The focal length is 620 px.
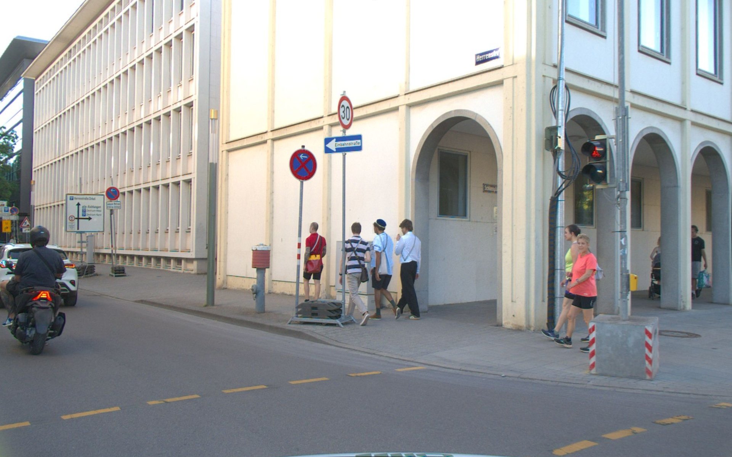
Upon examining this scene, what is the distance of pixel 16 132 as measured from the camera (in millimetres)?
68391

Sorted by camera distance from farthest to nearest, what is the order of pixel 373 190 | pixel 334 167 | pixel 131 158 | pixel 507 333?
pixel 131 158
pixel 334 167
pixel 373 190
pixel 507 333

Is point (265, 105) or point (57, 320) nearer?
point (57, 320)

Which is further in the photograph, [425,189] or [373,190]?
[373,190]

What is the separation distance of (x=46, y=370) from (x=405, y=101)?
321 inches

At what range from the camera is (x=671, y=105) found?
13.3 metres

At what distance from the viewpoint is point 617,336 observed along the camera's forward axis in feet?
24.0

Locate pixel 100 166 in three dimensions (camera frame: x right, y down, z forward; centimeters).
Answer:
(-1749, -358, 3962)

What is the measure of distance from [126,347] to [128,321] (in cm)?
350

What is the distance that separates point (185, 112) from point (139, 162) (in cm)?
666

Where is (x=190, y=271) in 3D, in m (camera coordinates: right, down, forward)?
(-7.92, 1.95, 26.80)

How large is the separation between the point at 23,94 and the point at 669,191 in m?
76.0

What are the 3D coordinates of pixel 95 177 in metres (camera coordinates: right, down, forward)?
(-18.22, -2.96, 40.58)

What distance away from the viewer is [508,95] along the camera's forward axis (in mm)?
10628

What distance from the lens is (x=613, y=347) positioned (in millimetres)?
7330

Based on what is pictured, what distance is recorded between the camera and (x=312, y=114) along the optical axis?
15.6 m

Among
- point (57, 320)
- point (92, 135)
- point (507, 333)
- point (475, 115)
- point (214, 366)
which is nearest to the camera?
point (214, 366)

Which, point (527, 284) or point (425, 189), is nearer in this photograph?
point (527, 284)

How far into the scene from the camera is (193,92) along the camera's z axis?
88.4 feet

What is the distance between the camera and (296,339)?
10202mm

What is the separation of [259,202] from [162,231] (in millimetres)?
13399

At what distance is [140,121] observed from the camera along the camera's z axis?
31.9 metres

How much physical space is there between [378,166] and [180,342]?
5.87m
